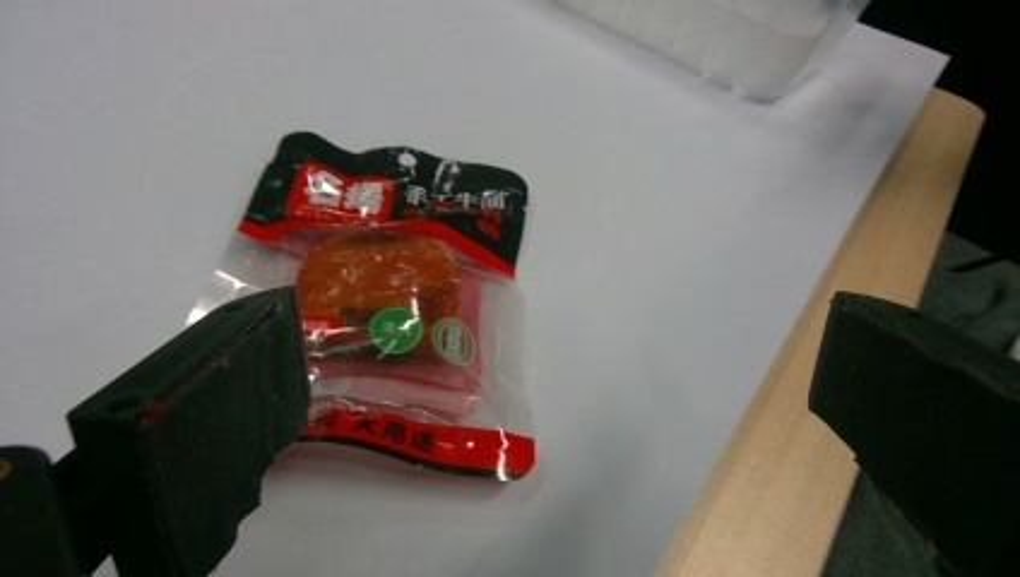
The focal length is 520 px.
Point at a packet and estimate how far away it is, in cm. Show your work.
Position in the image: (383, 227)
Endpoints: (222, 264), (520, 330)
Apparent size = √((520 - 222)² + (330 - 264)²) = 305 px
Physical size ≈ 12.2 cm
Depth = focal length · physical size / apparent size = 520 · 12.2 / 305 = 20.8 cm
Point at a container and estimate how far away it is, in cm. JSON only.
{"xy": [756, 44], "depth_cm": 35.2}
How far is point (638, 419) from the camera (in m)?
0.19
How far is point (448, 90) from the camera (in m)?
0.32
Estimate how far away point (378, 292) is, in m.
0.18
